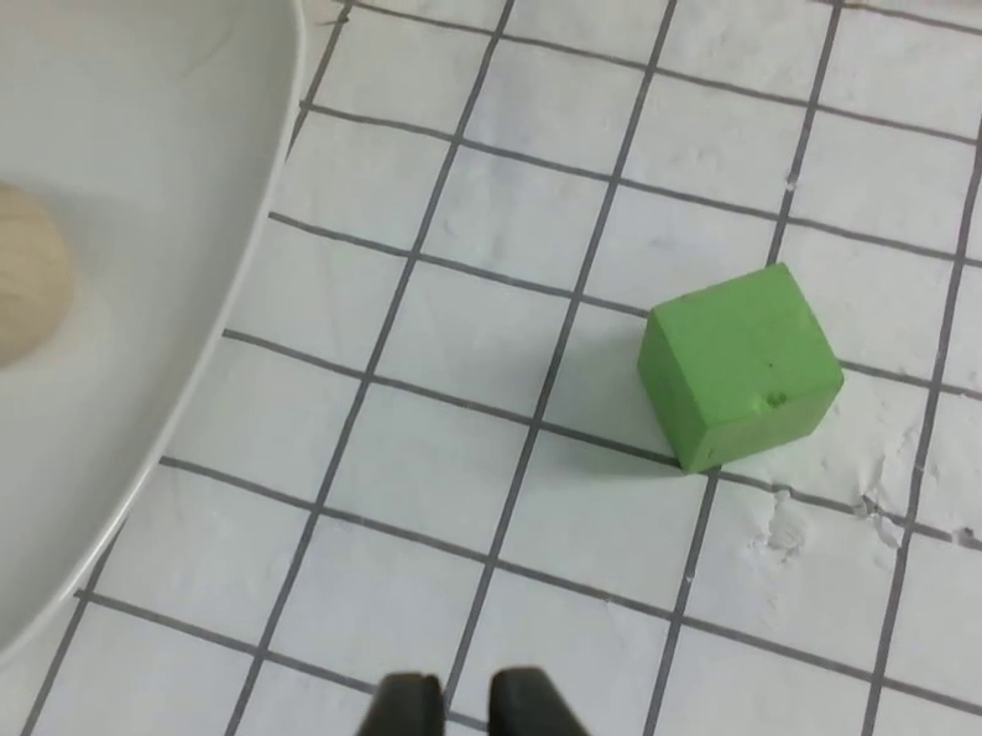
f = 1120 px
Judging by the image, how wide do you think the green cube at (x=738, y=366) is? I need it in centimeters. 4.5 cm
